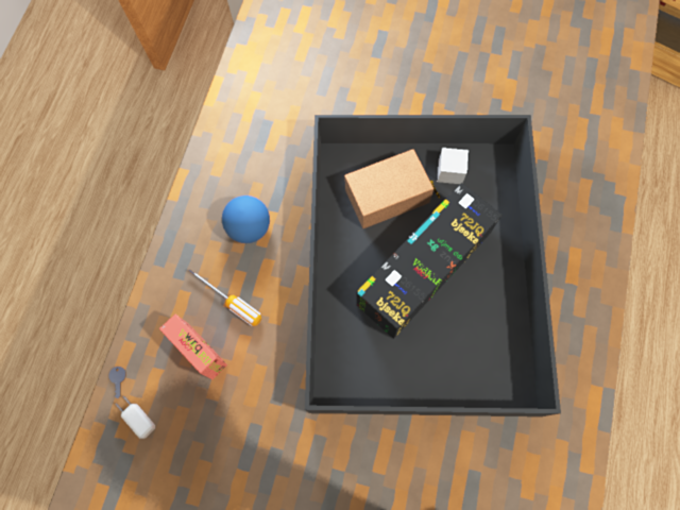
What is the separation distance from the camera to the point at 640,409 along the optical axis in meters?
1.35

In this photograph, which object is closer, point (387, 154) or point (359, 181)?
point (359, 181)

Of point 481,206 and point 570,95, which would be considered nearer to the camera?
point 481,206

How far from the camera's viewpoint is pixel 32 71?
1687 millimetres

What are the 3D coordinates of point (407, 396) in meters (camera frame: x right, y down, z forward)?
(0.088, 0.185, 0.760)

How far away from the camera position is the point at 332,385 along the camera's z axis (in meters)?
0.77

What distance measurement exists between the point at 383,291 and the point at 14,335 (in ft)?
3.69

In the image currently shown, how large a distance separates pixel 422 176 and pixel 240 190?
268mm

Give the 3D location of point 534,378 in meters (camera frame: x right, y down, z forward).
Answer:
(0.256, 0.162, 0.763)

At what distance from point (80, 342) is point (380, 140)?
38.41 inches

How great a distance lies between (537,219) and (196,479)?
550mm

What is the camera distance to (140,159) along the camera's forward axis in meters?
1.59

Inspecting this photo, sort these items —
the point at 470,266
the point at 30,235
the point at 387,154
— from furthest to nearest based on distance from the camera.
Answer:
the point at 30,235
the point at 387,154
the point at 470,266

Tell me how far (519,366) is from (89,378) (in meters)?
1.06

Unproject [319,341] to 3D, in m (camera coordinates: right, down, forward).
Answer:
(-0.028, 0.117, 0.786)

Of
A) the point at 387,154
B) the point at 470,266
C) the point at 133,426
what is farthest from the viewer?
the point at 387,154

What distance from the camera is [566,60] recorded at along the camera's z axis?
92.1 cm

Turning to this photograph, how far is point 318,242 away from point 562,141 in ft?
1.31

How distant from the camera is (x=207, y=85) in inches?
65.26

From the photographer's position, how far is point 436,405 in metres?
0.76

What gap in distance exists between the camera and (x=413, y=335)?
2.577 ft

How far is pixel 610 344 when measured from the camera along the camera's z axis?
30.64 inches

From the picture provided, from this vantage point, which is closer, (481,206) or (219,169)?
(481,206)
